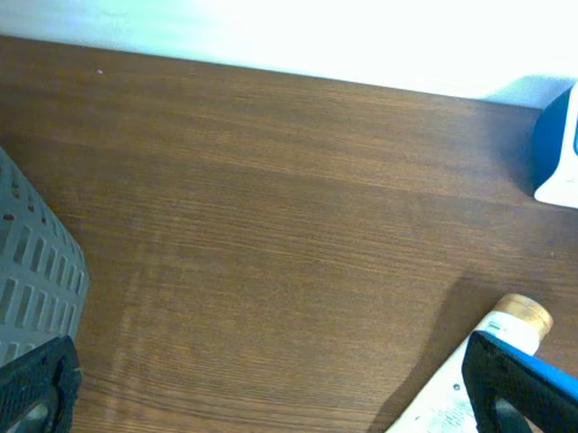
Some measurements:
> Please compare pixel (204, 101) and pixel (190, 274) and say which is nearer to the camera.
Pixel (190, 274), it seems.
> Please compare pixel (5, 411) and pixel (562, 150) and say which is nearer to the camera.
Pixel (5, 411), it seems.
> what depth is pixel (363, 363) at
About 15.5 in.
